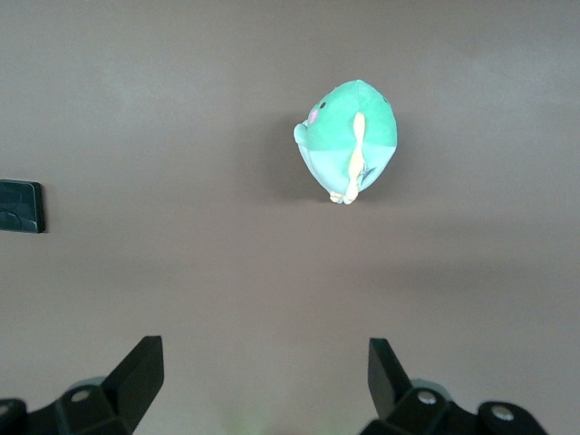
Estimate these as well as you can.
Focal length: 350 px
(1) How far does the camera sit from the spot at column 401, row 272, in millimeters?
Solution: 585
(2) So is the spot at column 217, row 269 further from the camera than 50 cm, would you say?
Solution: Yes
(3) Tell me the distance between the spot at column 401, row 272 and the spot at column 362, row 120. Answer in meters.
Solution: 0.314
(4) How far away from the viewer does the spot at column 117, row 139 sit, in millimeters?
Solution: 553
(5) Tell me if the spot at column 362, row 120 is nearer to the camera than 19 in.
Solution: Yes
